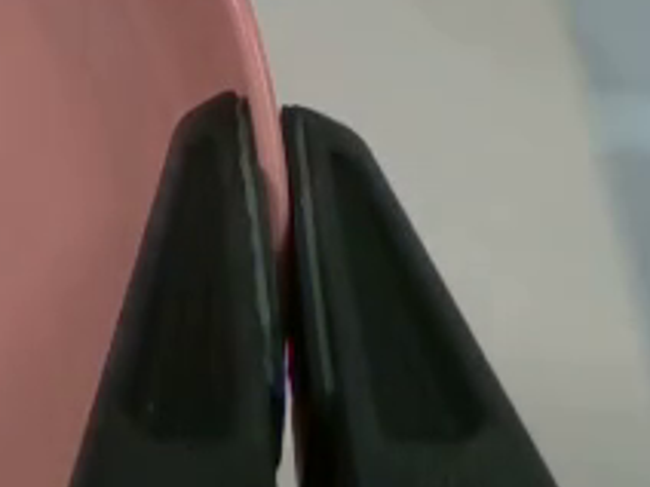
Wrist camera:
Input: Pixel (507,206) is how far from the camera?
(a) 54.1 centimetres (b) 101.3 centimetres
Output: a
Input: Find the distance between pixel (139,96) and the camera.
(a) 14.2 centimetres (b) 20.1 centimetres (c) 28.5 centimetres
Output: a
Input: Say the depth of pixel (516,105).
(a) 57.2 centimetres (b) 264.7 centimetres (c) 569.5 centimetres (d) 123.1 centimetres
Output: a
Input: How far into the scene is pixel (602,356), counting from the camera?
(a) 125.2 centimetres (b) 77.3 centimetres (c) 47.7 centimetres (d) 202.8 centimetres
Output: c
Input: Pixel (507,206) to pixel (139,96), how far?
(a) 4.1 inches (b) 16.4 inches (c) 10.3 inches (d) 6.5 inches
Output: b
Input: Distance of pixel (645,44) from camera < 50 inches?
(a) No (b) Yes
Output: b
